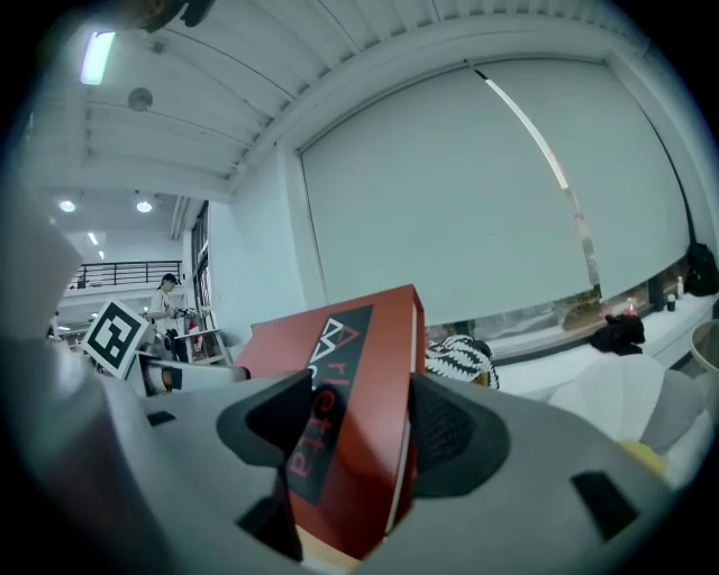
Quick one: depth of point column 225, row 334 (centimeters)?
Somewhere near 207.0 centimeters.

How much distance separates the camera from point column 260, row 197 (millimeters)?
1369 millimeters, roughly.

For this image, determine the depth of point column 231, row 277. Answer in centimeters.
Somewhere near 175.7 centimeters.

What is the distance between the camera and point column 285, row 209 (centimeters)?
I'd estimate 117.6 centimeters.

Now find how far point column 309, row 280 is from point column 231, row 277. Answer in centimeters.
It's about 133.8 centimeters.

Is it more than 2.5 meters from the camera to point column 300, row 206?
No

